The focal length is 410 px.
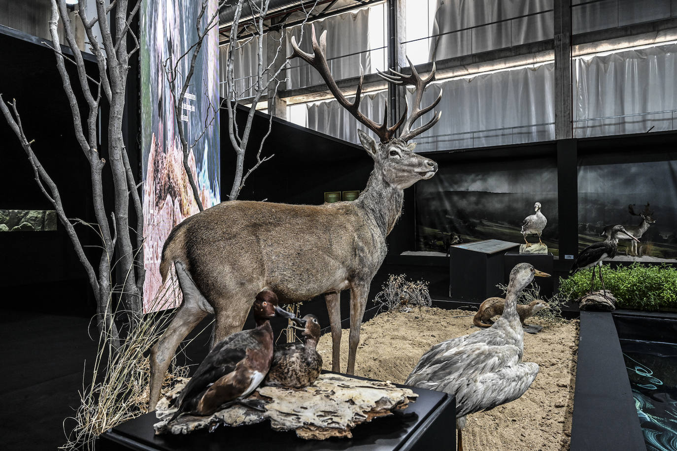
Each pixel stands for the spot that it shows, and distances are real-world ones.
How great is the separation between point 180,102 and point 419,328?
11.8ft

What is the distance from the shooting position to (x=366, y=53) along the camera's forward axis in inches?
489

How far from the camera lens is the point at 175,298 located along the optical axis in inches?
71.1

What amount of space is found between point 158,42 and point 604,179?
381 inches

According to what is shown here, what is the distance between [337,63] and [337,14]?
59.4 inches

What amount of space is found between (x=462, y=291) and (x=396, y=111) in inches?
267

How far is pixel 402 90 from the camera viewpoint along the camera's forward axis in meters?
11.1

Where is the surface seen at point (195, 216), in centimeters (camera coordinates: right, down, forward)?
(-52, -3, 149)

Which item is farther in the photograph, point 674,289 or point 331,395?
point 674,289

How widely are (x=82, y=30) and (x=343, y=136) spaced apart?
7623 millimetres

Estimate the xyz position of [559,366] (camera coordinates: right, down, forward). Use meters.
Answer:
(1.80, 1.15, 3.31)

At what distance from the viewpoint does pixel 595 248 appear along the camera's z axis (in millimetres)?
4742

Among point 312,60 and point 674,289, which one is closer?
point 312,60

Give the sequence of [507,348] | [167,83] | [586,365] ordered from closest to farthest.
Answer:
1. [507,348]
2. [586,365]
3. [167,83]

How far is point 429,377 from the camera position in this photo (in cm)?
172

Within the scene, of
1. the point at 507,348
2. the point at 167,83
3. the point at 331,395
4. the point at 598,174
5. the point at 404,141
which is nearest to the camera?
the point at 331,395

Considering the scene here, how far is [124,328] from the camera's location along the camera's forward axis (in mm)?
3352

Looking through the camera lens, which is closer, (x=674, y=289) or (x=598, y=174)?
(x=674, y=289)

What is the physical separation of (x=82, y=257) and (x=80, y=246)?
52 millimetres

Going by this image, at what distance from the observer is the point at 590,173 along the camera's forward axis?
9.57m

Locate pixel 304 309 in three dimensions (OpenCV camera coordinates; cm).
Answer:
(-43, 107, 514)

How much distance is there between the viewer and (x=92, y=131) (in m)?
1.65

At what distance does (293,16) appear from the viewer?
1309 centimetres
